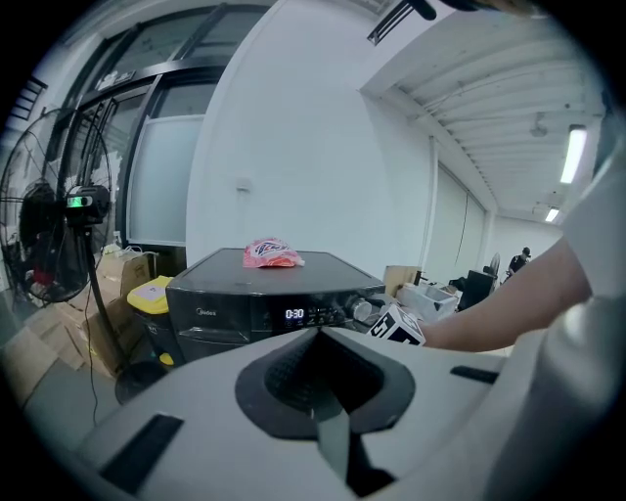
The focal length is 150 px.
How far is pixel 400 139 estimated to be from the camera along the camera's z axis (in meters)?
1.14

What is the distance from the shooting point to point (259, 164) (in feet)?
2.85

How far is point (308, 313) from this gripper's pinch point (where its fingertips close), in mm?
240

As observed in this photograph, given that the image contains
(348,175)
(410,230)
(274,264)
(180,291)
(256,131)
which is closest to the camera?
(180,291)

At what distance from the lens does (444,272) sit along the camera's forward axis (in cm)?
215.2

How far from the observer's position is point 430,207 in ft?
4.68

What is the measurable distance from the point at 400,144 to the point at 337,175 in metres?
0.85

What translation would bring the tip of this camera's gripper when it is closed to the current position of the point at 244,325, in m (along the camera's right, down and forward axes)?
(-0.167, 0.109, 0.182)

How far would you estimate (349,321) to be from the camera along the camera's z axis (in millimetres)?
370

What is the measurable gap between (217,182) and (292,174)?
1.672 ft

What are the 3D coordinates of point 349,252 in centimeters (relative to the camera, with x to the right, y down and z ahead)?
(28.9, 0.3, 121.1)

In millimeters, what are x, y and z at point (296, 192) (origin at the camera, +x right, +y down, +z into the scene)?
(-127, -422, 981)

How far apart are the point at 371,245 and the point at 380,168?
692 mm

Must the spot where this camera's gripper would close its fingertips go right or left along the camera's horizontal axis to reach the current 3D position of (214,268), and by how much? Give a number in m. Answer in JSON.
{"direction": "left", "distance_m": 0.313}

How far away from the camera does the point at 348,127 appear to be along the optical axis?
97.3 cm

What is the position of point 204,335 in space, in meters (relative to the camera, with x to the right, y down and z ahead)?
(-0.255, 0.191, 0.268)

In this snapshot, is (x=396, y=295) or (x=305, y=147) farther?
(x=396, y=295)

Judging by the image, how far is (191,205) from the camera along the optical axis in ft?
2.56

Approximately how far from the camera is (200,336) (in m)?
0.27

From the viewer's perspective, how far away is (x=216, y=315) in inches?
10.69

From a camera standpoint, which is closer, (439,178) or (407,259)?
(407,259)

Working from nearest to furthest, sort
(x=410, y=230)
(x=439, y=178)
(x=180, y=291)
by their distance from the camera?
(x=180, y=291)
(x=410, y=230)
(x=439, y=178)

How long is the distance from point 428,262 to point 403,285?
86.4 cm

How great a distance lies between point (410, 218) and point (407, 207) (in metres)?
0.12

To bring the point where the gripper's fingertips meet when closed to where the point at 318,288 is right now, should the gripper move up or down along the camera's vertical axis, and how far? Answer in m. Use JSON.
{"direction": "down", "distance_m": 0.035}

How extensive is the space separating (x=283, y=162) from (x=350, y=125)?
2.195 ft

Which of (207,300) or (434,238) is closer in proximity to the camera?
(207,300)
